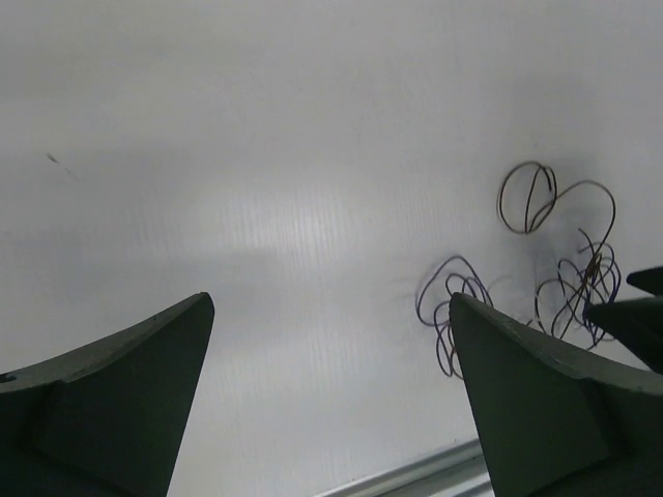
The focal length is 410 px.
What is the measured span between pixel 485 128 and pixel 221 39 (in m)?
0.225

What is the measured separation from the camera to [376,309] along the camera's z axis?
0.325 m

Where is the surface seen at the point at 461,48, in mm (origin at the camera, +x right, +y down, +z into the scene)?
(118, -177, 334)

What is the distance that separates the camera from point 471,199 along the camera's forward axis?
34.6 cm

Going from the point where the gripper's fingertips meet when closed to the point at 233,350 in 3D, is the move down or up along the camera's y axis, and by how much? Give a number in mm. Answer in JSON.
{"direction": "down", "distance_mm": 48}

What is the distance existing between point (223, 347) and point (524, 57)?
35.9cm

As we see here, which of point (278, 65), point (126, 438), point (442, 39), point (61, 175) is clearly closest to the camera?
point (126, 438)

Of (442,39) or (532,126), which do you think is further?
(532,126)

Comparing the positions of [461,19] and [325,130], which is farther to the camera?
[461,19]

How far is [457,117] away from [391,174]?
0.266 feet

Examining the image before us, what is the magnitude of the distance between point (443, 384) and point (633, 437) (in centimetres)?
31.4

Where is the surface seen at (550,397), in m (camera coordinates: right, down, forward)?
(0.046, 0.027, 0.079)

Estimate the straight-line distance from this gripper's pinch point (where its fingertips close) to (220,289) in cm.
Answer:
15.2

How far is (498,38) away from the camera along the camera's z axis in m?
0.347

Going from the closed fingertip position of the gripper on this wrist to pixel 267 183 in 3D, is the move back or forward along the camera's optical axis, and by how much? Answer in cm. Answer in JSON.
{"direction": "forward", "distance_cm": 14.0}

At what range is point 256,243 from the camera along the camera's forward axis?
0.951ft

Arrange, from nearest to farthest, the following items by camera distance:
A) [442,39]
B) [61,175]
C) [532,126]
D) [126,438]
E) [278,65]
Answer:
[126,438]
[61,175]
[278,65]
[442,39]
[532,126]

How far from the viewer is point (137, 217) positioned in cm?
26.3

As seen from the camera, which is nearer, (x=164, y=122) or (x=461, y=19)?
(x=164, y=122)

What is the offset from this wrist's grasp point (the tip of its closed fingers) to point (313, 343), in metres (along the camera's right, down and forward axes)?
(-0.005, 0.047, 0.161)

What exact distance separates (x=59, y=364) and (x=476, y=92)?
358mm

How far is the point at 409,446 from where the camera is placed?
1.142 feet

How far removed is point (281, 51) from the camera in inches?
11.24

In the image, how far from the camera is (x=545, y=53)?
36.5 cm

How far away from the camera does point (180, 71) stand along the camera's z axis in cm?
26.5

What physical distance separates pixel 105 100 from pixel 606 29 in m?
0.458

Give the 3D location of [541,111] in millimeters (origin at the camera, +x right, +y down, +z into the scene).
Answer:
(204, -137, 367)
